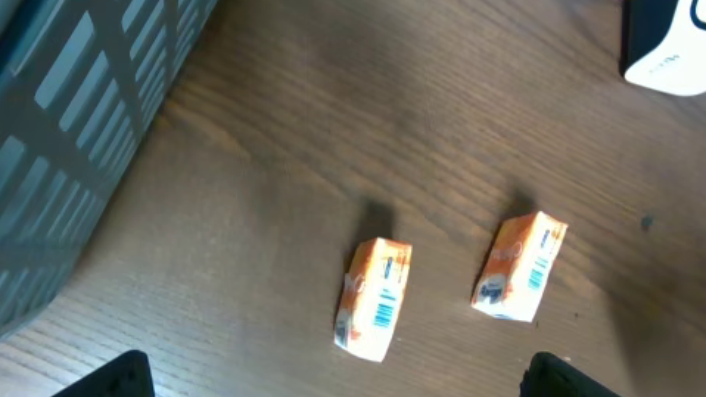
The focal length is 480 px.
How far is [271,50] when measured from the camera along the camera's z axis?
357 millimetres

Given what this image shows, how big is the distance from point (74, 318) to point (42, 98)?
0.228 m

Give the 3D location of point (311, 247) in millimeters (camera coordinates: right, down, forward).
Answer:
(-30, 35, 343)

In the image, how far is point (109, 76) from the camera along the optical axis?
15.7 cm

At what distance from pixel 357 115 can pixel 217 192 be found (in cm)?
12.0

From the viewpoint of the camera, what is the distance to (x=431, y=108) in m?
0.387

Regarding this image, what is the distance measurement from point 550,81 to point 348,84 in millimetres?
183

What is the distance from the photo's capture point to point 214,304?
0.318 metres

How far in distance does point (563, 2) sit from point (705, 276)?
0.279 meters

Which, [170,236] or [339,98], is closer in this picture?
[170,236]

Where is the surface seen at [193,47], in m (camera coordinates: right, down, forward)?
(-0.114, -0.108, 0.341)

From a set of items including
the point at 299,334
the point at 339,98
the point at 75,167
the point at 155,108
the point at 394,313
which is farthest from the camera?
the point at 339,98

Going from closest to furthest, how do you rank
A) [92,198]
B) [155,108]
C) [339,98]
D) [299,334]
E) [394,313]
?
[92,198] → [155,108] → [394,313] → [299,334] → [339,98]

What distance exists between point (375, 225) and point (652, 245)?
257 mm

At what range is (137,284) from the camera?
1.007ft

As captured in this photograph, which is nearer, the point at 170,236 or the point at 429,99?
the point at 170,236

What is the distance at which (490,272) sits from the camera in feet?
1.183

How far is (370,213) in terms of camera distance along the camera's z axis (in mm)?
359

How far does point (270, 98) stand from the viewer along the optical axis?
1.151 feet

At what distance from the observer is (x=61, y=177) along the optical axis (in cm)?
15.8

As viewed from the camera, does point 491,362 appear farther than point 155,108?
Yes

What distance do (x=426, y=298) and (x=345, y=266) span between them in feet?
0.222

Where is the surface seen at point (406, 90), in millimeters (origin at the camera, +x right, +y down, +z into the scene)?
(41, -85, 383)
